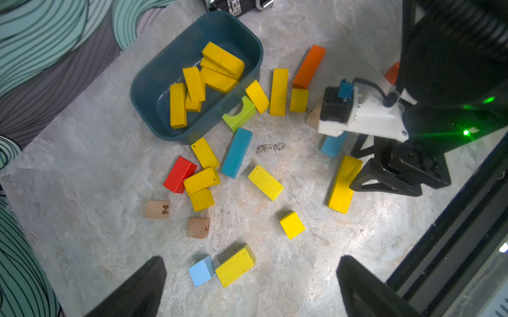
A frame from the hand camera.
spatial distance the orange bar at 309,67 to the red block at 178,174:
30.9 cm.
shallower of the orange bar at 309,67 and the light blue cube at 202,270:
The light blue cube.
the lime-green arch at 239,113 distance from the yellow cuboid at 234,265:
23.9 cm.
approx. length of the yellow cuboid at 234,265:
6.3 cm.
